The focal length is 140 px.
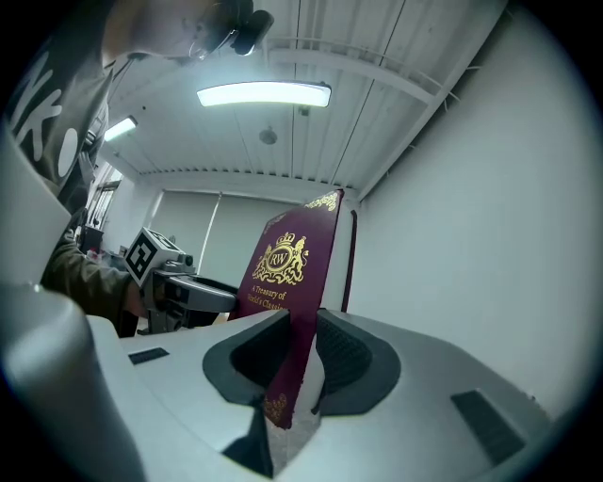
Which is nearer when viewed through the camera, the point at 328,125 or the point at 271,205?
the point at 328,125

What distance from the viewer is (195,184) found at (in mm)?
2494

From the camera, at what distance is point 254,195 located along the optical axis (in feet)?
8.349

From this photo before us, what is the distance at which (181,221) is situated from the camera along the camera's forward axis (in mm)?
2470

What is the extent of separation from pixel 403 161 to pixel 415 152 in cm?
24.1

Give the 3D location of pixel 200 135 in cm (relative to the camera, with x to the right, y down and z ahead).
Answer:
(-159.7, -163.8, 164.4)

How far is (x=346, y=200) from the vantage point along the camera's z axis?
2605 millimetres

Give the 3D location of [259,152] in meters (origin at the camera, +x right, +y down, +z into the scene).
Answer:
(-0.685, -1.393, 2.036)

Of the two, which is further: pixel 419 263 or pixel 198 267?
pixel 198 267

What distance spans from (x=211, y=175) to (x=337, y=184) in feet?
8.397

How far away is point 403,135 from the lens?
122.3 centimetres

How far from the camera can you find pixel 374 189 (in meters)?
2.279

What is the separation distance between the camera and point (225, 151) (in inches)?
78.94

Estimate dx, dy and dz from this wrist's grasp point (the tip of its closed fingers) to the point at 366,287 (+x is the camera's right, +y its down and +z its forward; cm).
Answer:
(101.2, 70.8, 195.8)

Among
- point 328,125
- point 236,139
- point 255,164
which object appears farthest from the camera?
point 255,164

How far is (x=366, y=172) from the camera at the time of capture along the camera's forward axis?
82.82 inches

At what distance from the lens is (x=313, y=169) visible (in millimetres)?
2283

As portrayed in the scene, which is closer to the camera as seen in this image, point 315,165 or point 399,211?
point 399,211

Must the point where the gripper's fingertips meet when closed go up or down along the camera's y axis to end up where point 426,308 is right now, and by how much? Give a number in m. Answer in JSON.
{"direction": "down", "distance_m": 0.553}

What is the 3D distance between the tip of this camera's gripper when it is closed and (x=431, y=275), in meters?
1.458

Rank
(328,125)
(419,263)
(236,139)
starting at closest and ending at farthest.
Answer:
(419,263) < (328,125) < (236,139)

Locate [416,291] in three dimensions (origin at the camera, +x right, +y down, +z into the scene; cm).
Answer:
(110.0, 50.0, 110.1)

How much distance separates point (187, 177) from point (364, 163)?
11.512 feet

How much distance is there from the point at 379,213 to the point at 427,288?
1.361 metres

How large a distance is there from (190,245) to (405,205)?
3.592 meters

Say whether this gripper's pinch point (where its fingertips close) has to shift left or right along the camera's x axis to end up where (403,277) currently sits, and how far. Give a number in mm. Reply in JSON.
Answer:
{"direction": "right", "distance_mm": 1110}

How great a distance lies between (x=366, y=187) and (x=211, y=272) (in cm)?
311.5
